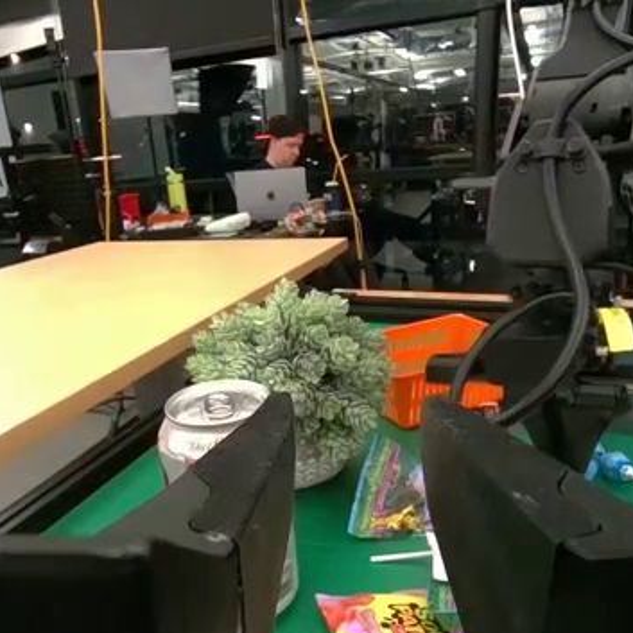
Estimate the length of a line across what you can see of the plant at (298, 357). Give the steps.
True span ≈ 12.8 cm
Opposite edges: (227, 314), (382, 408)
Span in pixels = √((382 − 227)² + (408 − 314)²) = 181 px
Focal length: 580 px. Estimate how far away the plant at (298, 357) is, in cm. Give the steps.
Distance from the camera = focal length × true span / span in pixels = 580 × 12.8 / 181 = 41.0 cm
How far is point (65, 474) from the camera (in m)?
0.452
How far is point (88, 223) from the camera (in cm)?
239.2
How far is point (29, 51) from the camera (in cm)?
354.4
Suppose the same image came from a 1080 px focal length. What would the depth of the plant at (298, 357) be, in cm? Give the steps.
Distance from the camera = focal length × true span / span in pixels = 1080 × 12.8 / 181 = 76.4 cm
